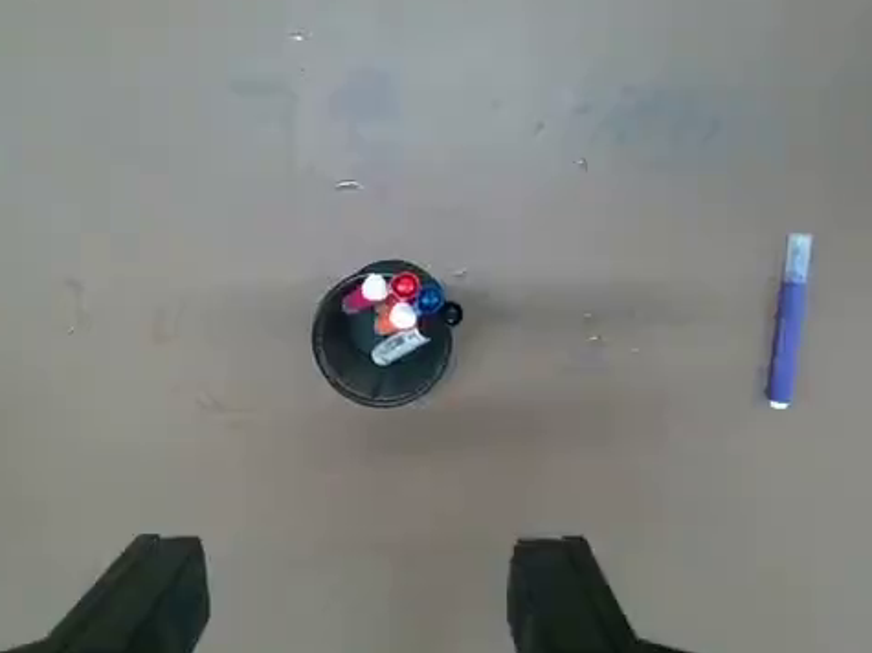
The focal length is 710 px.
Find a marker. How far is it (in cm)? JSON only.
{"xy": [790, 321], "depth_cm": 52.8}
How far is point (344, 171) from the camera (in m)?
0.528
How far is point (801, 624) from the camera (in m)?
0.585
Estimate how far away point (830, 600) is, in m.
0.579
